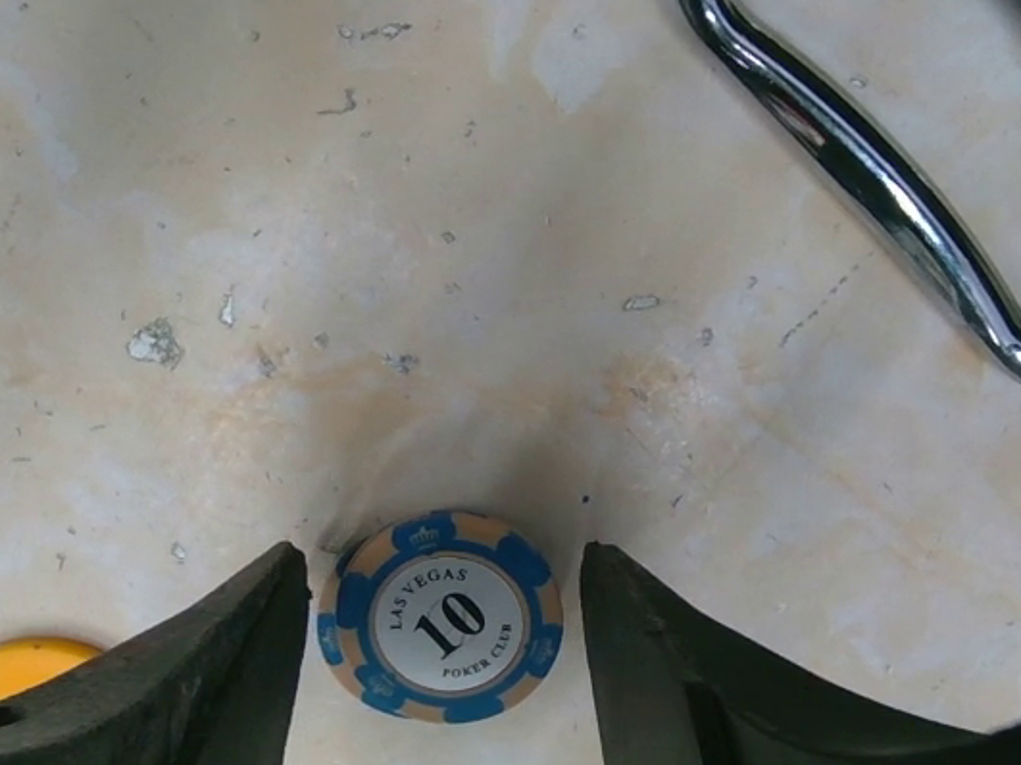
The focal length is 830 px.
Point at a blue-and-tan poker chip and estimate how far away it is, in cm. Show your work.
Pixel: (437, 610)
Endpoints: (440, 512), (440, 721)
Apparent size = 721 - 512 = 209 px
Actual size ≈ 4.0 cm
Depth = focal length * actual size / apparent size = 830 * 4.0 / 209 = 15.9 cm
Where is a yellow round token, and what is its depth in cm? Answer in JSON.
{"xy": [12, 667], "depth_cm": 15.9}
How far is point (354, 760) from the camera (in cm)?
16.8
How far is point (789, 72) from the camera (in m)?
0.13
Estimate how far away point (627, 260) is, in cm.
14.2
